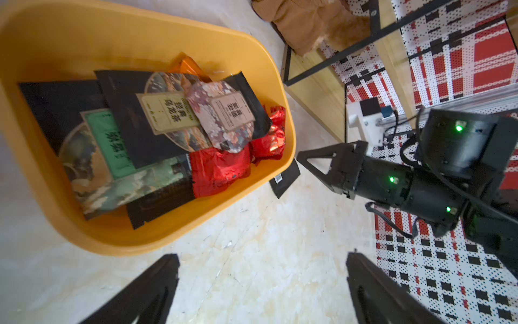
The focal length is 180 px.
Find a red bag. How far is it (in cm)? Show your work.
Position in the image: (218, 166)
Endpoints: (219, 150), (223, 190)
Size in pixels = √((223 - 219)² + (190 - 150)²) = 40 px
Actual size ≈ 4.0 cm
Distance = focal length · actual size / size in pixels = 180 · 4.0 / 40 = 18.0 cm
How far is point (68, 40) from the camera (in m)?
0.13
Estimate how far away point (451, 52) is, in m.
0.48
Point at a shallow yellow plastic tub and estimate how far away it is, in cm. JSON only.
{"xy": [62, 39], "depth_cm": 13.1}
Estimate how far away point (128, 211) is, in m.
0.15
